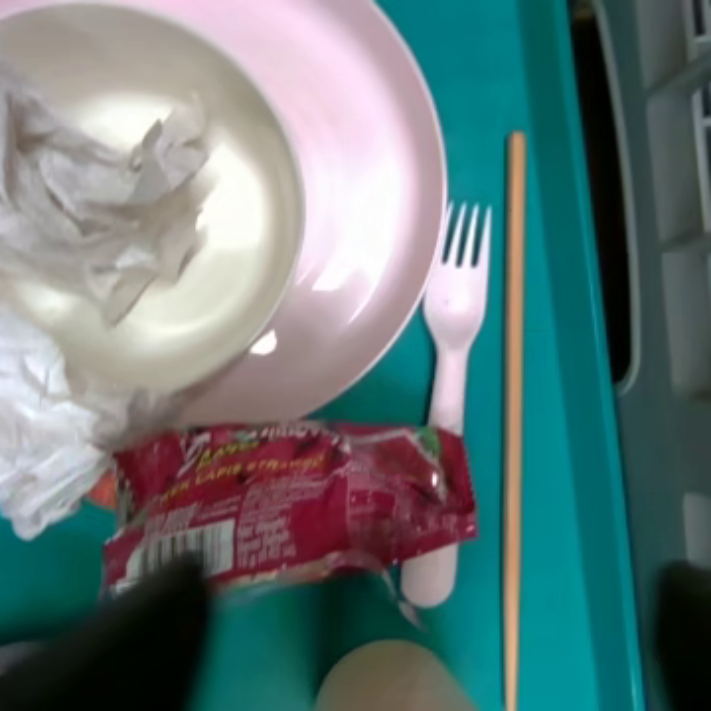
**In the wrist view, how should the gripper be shifted to sit in line with the round pale plate at [320, 50]?**
1.6 in left / 2.8 in up

**I want to point straight at the wooden chopstick. In my camera view, up or down?**
up

**You're trying to reach the red snack wrapper. Move left or right?**
left

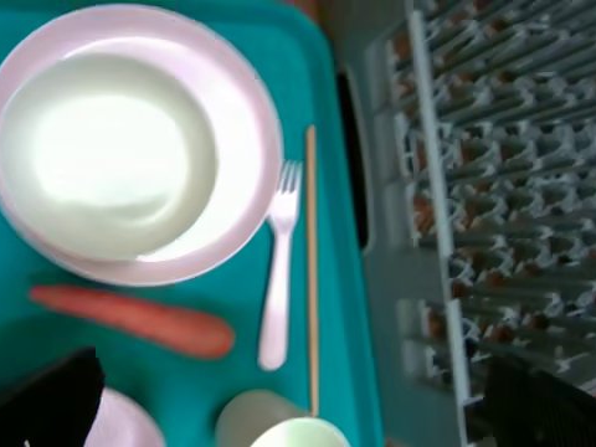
**In the wrist view, how should the gripper be shifted to sit in line with the bowl at [143, 32]?**
4.0 in left / 2.7 in up

**I want to point straight at the cup at [262, 421]. In my camera view, up or down?**
down

**You're trying to reach the chopstick. Move left or right?**
right

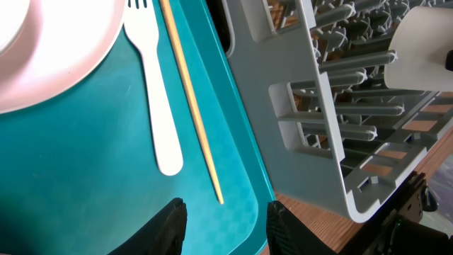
**In the wrist view, how should the gripper be shifted to sit in line with the white fork?**
2.6 in left / 2.7 in up

**I want to point straight at the chopstick. In my camera view, up or down?**
up

**You're trying to reach the chopstick. Move left or right?**
left

